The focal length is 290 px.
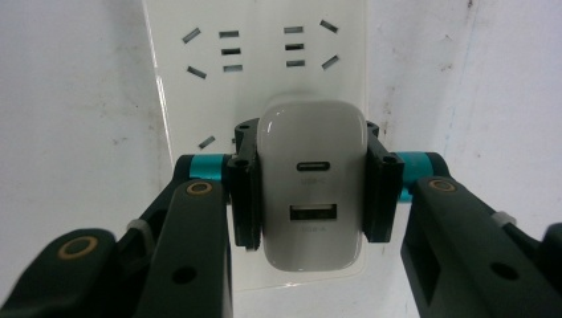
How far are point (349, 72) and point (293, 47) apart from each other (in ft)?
0.083

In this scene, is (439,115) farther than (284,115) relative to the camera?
Yes

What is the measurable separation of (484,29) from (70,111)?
0.215 m

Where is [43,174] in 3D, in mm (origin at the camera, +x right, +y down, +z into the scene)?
(-121, 8, 146)

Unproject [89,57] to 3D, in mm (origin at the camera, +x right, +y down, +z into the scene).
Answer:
(-90, -48, 135)

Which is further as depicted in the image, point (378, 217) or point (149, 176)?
point (149, 176)

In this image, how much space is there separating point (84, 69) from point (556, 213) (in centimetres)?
28.8

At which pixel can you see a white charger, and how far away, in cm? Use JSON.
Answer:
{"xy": [312, 192], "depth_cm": 8.7}

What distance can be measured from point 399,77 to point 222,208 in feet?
0.420

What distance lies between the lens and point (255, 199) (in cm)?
8.4

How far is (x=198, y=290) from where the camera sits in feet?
0.151

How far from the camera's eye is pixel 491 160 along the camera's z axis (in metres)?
0.171

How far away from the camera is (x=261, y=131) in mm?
86

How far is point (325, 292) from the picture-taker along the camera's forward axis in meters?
0.182

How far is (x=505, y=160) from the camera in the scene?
0.565 ft

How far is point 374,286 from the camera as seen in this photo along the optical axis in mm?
185

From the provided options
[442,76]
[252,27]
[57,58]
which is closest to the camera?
[252,27]

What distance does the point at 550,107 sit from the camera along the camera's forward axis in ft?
0.547
